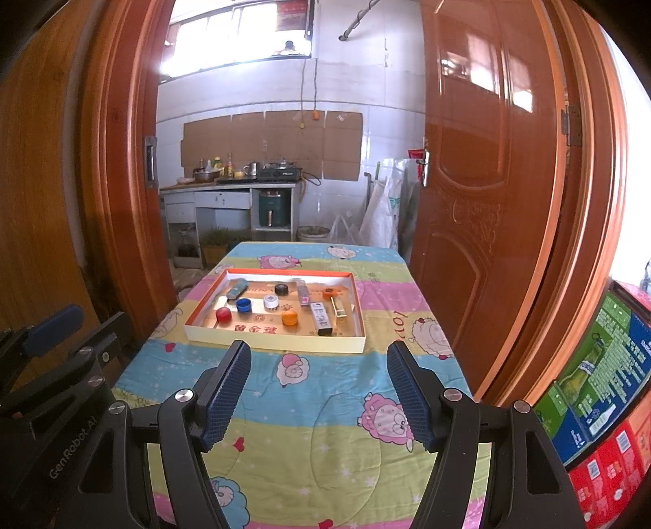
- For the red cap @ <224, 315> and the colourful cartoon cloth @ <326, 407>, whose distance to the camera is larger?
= red cap
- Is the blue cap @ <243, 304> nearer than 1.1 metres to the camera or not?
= yes
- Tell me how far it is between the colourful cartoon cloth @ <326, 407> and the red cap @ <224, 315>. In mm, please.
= 252
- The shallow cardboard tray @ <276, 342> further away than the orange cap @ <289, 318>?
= no
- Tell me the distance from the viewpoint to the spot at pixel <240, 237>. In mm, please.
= 2061
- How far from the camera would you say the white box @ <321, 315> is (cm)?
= 44.7
